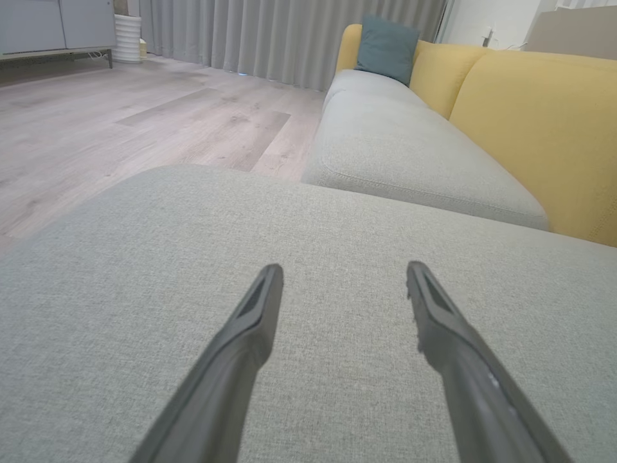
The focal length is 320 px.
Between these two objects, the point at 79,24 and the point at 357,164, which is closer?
the point at 357,164

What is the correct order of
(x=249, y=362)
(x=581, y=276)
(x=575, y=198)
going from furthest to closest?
1. (x=575, y=198)
2. (x=581, y=276)
3. (x=249, y=362)

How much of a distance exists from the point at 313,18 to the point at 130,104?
2.22 m

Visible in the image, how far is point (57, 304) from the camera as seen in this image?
23.6cm

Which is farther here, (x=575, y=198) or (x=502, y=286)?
(x=575, y=198)

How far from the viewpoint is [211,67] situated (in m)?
3.57

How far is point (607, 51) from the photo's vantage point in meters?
0.97

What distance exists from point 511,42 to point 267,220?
6.740 feet

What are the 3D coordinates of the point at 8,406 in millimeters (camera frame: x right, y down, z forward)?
(-166, 96, 176)

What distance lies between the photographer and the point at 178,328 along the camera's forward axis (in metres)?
0.23

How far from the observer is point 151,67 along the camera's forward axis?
2976 mm

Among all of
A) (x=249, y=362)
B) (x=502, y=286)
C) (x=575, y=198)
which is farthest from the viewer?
(x=575, y=198)

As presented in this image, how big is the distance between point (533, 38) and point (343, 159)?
1524 millimetres

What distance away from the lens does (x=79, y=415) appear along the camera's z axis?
0.18 m

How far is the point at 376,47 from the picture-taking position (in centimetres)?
246.0

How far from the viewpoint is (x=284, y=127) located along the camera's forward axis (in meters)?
2.06

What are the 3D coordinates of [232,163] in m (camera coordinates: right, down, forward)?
(-0.329, -0.296, 1.432)

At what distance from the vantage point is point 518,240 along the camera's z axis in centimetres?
40.2

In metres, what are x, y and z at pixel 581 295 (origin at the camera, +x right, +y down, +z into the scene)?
(0.297, 0.069, 0.304)

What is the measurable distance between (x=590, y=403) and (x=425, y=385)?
0.435 feet

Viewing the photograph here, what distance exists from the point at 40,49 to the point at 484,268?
8.855ft

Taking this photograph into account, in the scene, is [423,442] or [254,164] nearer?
[423,442]

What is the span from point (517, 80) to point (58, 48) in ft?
8.64
